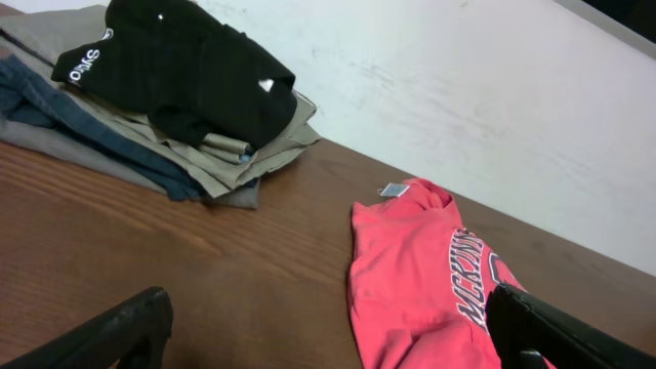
The camera sees pixel [269, 180] at a depth of 43.6 cm.
The z-distance from the camera to pixel [403, 274] is 37.1 cm.
Measured from the camera, pixel [227, 252] is 31.3 cm away.
Pixel [403, 274] and pixel [502, 67] are 40.0 cm apart.
Of the two, pixel [444, 346] and pixel [317, 256], the one nearest the camera is pixel [444, 346].
Along the camera's viewing axis, pixel [502, 67] is 54.8 cm out.
Looking through the camera, pixel [29, 97] is about 29.6 cm away.
